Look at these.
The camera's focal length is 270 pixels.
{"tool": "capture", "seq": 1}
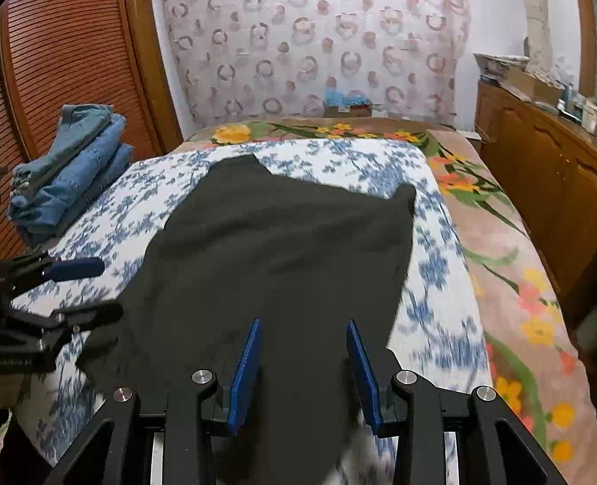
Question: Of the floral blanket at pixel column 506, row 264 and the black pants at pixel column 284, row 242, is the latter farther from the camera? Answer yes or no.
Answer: No.

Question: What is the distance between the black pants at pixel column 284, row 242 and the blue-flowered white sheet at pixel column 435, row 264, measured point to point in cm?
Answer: 11.4 centimetres.

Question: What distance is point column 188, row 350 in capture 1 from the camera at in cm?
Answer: 15.0 centimetres.

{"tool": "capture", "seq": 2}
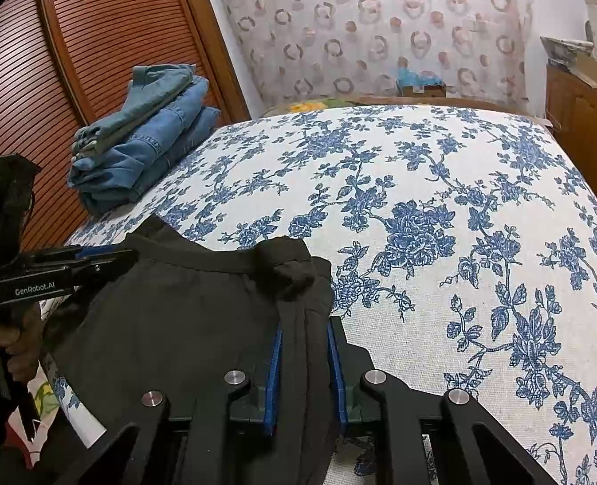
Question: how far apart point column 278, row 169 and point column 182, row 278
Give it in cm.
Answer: 15.8 centimetres.

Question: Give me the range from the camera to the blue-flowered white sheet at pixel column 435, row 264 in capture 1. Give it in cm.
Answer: 19.1 centimetres.

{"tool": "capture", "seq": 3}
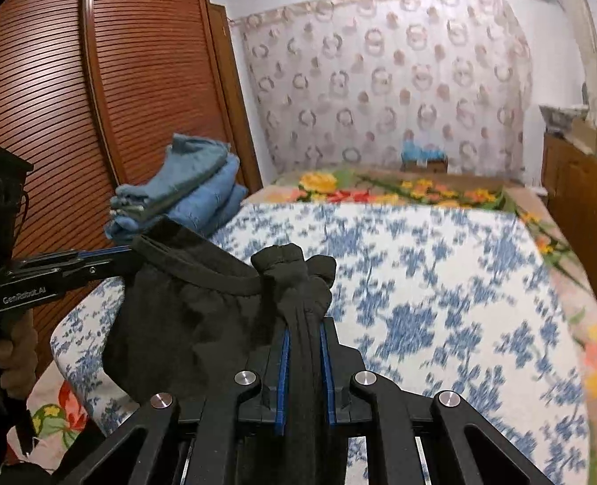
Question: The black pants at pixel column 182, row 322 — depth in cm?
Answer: 17.9 centimetres.

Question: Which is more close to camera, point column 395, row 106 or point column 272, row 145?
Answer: Point column 395, row 106.

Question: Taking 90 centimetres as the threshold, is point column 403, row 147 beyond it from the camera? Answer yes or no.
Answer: Yes.

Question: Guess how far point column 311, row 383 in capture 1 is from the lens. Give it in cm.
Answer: 13.3 centimetres.

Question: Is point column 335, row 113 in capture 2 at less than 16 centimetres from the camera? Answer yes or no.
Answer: No.

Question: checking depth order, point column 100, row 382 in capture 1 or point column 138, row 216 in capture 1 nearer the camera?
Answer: Point column 100, row 382 in capture 1.

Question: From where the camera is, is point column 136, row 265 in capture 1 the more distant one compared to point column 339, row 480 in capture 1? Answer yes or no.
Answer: Yes.

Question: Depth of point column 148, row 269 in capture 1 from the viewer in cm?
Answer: 20.2 centimetres.

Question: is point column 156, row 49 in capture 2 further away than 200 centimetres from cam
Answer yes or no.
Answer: No.

